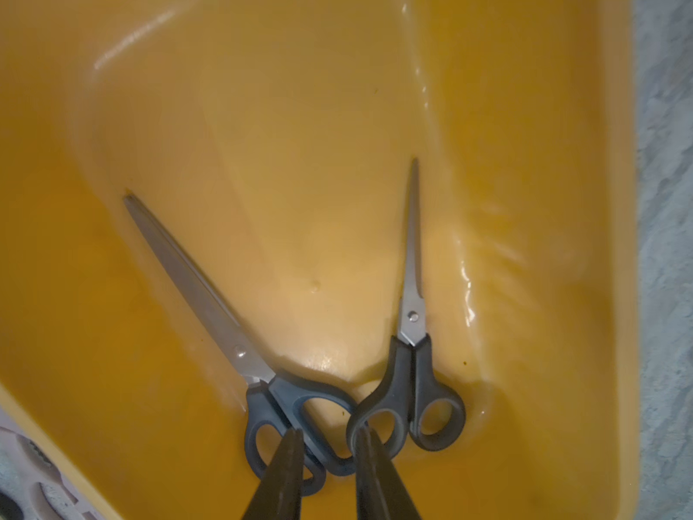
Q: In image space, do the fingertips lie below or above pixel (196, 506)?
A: above
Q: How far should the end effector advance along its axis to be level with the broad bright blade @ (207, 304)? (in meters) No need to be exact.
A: about 0.06 m
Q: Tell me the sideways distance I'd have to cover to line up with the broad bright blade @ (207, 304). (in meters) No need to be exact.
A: left: 0.06 m
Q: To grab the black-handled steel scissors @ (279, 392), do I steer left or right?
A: left
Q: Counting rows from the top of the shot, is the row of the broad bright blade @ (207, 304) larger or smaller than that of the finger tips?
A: smaller
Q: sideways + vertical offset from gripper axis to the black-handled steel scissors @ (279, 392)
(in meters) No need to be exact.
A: left: 0.03 m; down: 0.03 m
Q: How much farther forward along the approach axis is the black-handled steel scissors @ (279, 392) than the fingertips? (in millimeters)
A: about 47 mm
